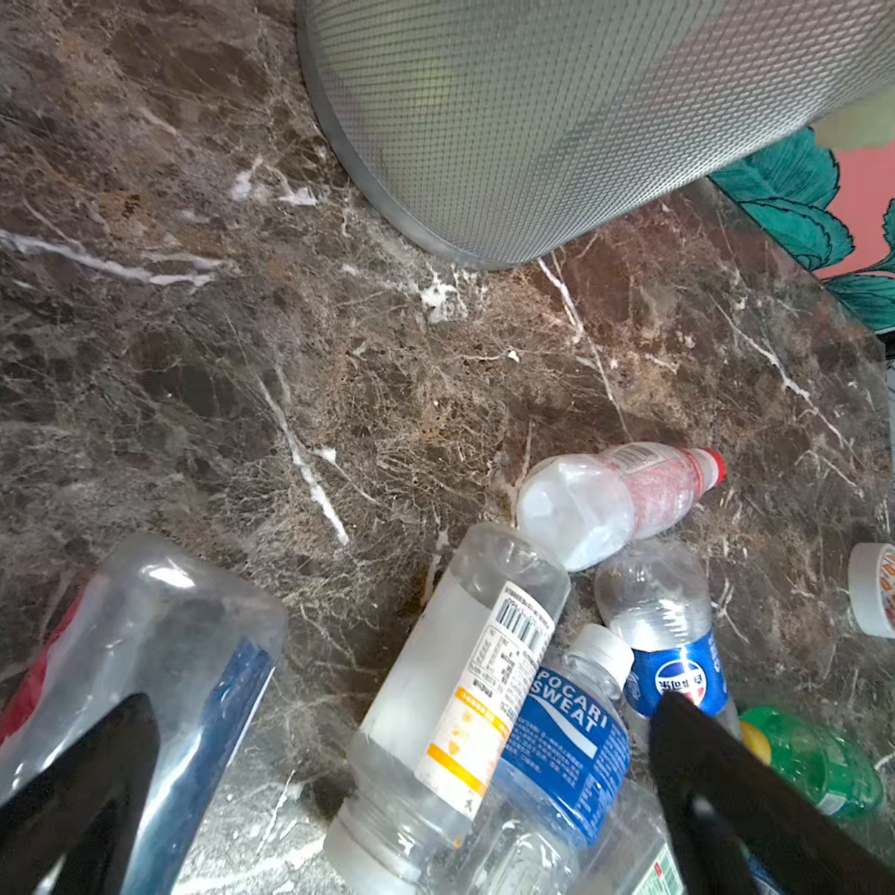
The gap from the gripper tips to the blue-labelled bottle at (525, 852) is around 17.3 cm.
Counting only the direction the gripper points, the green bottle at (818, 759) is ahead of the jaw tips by 15.0 cm.
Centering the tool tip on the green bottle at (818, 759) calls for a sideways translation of 29.2 cm to the right.
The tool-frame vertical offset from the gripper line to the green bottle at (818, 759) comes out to 25.6 cm down.
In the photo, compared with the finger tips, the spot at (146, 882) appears lower.
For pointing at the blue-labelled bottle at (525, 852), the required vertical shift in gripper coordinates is down.
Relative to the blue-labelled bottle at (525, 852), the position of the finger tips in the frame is higher.
